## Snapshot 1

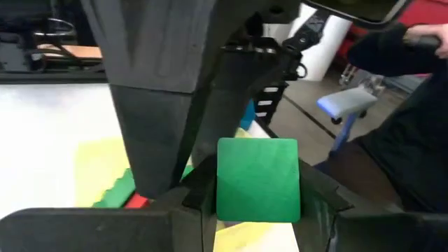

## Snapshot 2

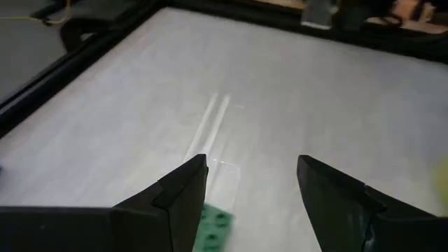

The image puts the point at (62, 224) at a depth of four centimetres.
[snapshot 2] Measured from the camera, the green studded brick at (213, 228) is seventeen centimetres away.
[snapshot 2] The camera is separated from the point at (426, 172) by twenty-four centimetres.
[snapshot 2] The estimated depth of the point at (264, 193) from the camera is twenty-one centimetres.
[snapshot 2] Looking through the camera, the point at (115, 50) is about thirty-four centimetres away.
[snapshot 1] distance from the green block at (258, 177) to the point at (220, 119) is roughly five centimetres
